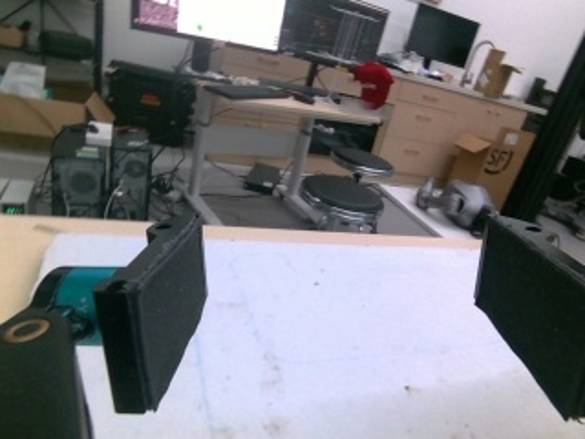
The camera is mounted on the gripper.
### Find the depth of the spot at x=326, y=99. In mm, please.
1979 mm

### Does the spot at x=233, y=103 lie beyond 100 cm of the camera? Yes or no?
yes

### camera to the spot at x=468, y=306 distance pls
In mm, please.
490 mm

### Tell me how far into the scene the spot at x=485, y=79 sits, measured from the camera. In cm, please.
332.0 cm

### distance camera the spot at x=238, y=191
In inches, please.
97.7 in

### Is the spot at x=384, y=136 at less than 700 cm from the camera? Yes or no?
yes

